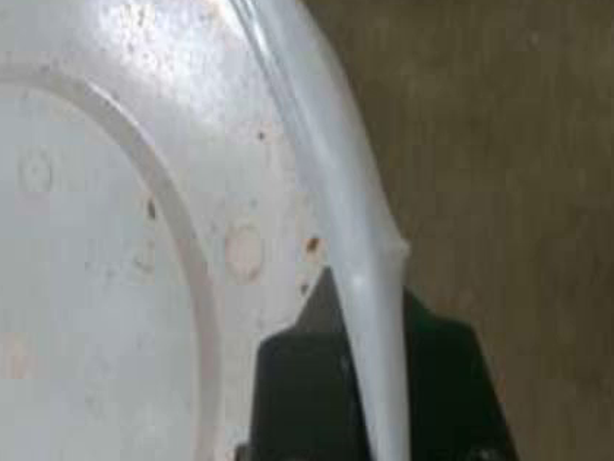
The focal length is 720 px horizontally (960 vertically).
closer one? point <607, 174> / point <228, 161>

point <228, 161>

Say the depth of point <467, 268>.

75 cm

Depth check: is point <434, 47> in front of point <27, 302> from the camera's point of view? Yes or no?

no

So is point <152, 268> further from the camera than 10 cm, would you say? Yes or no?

yes

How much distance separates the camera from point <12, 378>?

20 cm

